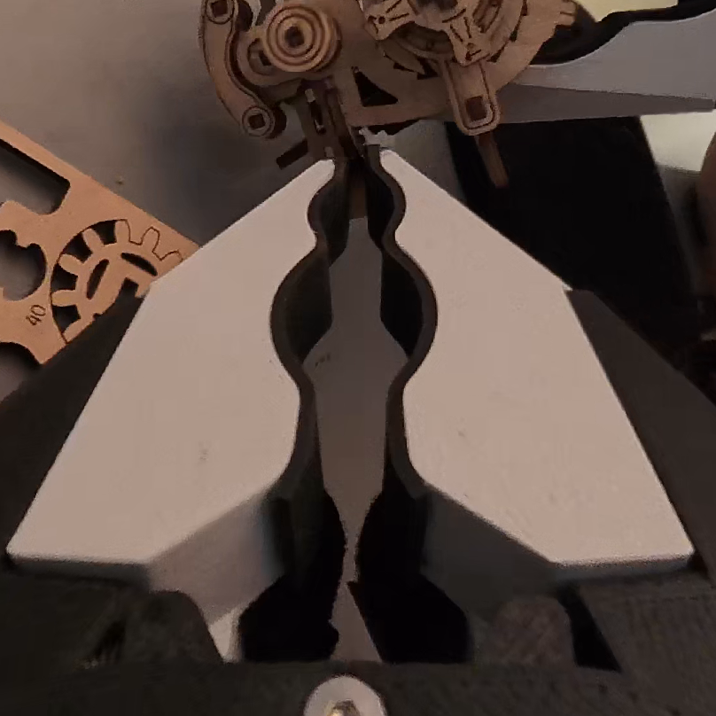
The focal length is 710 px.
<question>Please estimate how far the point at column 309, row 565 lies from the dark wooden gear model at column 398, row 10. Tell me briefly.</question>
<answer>roughly 12.4 cm</answer>
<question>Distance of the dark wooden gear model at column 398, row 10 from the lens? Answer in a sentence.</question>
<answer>It's roughly 12.1 cm from the lens.</answer>
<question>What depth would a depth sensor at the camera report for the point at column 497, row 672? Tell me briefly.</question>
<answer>Roughly 5.8 cm from the viewpoint.</answer>
